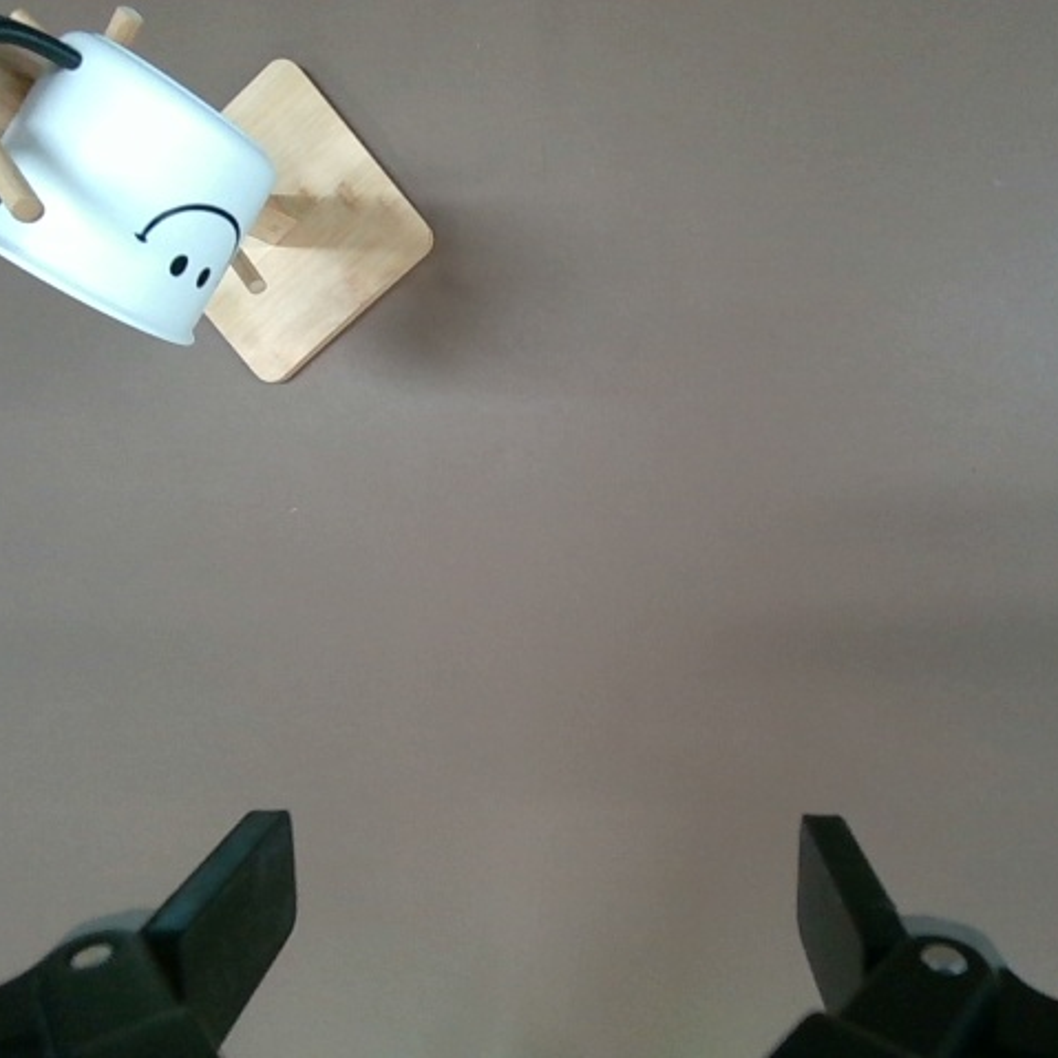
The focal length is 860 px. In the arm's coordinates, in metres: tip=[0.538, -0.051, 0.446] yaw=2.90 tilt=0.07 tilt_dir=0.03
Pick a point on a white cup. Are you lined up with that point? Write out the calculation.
White cup: pixel (149, 186)
Where the gripper would land: (633, 555)
Error right in the picture ≈ -0.170 m
Error up in the picture ≈ 0.180 m
Picture right, in the arm's axes = (cos(yaw), sin(yaw)) = (cos(2.90), sin(2.90)) = (-0.971, 0.239)
Picture up, in the arm's axes = (-sin(yaw), cos(yaw)) = (-0.239, -0.971)
Move = error right × picture right + error up × picture up = -0.170 × (-0.971, 0.239) + 0.180 × (-0.239, -0.971) = (0.122, -0.215) m
New position = tip + move = (0.538, -0.051) + (0.122, -0.215) = (0.660, -0.266) m
Length of the move = √(0.122² + (-0.215)²) = 0.247 m
Lined up (within 0.02 m)? 0.247 ≥ 0.02, so no
